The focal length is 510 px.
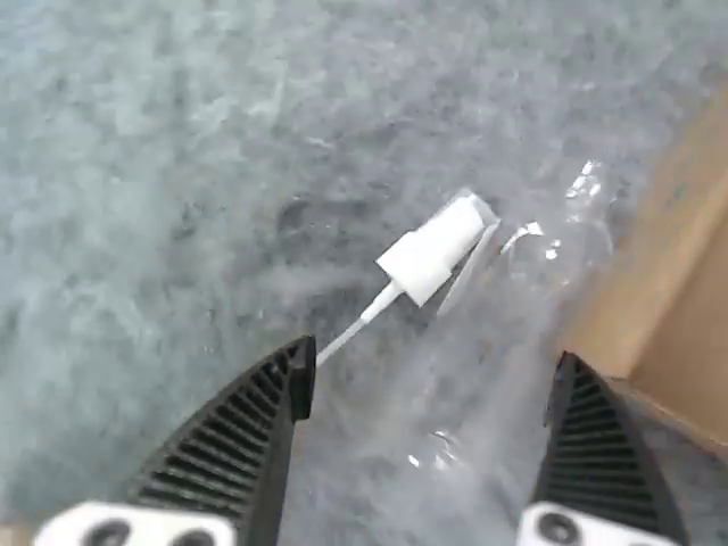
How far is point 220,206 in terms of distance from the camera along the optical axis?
205mm

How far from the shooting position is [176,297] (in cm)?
20.4

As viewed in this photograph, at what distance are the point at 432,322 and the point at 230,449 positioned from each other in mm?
109

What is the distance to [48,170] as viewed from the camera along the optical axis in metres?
0.212

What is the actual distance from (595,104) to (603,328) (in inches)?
3.57

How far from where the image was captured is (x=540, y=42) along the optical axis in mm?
202

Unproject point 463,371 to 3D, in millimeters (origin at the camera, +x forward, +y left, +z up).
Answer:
(193, -34, -37)

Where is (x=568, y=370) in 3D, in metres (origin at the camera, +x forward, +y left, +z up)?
(0.118, -0.044, -0.022)

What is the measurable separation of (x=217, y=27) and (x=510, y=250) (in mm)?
148

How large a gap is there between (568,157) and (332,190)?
0.092m

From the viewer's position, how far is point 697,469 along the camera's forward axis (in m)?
0.184

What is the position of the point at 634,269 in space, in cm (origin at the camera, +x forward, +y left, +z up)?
(16.8, -8.5, 0.2)

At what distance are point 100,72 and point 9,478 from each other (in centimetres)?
17.0

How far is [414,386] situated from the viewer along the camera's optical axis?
0.637 ft

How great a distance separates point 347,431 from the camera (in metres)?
0.195

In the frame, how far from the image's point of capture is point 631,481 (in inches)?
3.30

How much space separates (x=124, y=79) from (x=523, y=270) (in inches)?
7.04

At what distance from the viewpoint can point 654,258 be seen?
0.516ft
